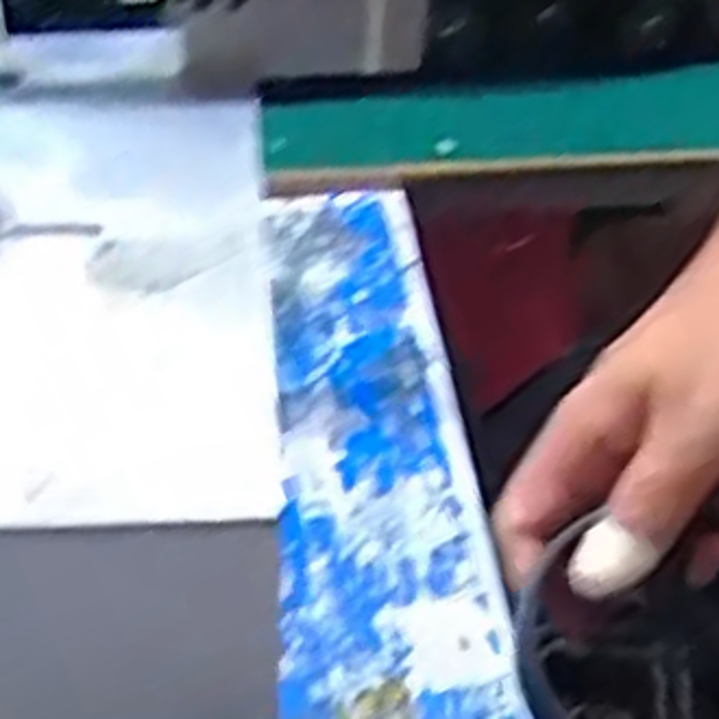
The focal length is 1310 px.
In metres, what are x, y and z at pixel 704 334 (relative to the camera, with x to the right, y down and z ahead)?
(0.111, -0.007, 0.446)

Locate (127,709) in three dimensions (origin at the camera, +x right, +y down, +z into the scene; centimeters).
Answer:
(-8.6, 13.0, 47.3)

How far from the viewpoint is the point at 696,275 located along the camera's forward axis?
466 millimetres

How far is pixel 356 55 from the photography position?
23.67 inches

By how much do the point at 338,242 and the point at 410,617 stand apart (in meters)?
0.269

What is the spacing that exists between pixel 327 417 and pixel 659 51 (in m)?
0.370

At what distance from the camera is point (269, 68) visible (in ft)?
1.971

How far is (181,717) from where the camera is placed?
480 mm

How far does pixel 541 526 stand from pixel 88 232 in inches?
8.23

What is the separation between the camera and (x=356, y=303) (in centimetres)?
73.0

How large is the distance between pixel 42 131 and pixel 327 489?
0.698 feet

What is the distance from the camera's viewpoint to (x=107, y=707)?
0.472 metres

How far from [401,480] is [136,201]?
0.646ft

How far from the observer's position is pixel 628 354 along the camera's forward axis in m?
0.457

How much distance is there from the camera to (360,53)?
0.600m

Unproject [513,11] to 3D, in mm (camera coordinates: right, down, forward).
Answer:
(90, -210, 837)

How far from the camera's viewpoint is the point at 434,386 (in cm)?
68.6
